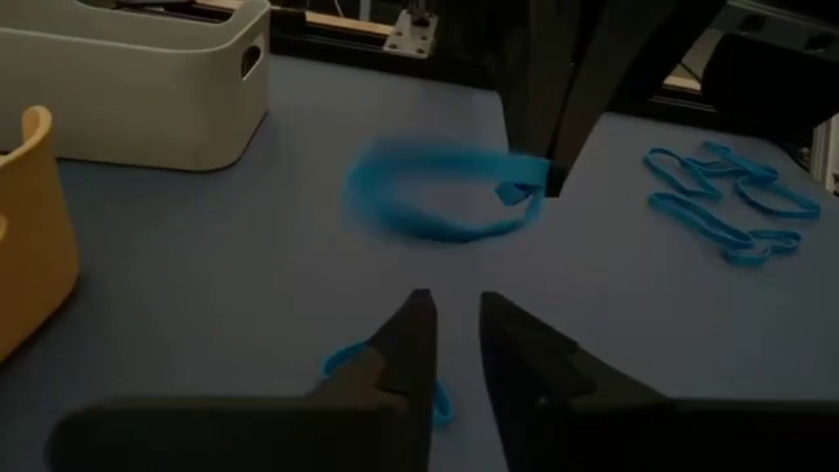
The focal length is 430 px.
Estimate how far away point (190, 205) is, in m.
0.258
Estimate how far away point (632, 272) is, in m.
0.267
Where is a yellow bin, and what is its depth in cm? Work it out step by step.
Pixel: (39, 249)
Edge pixels: (39, 106), (39, 325)
Size in pixels = 325 - 106 = 219 px
True size ~ 8.8 cm
Depth = focal length * true size / size in pixels = 430 * 8.8 / 219 = 17.3 cm
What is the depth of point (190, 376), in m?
0.176
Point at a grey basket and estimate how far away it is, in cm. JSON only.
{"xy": [147, 85], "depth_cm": 23.4}
